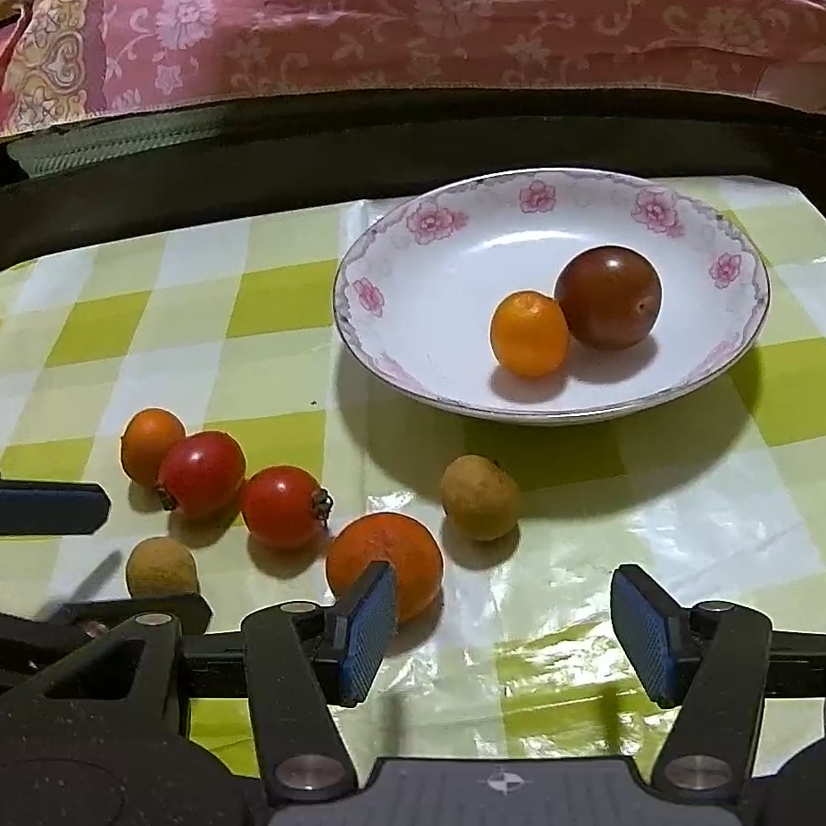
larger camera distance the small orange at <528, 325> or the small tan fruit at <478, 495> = The small orange.
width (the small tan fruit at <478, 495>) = 29 mm.
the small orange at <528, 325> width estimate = 30 mm.
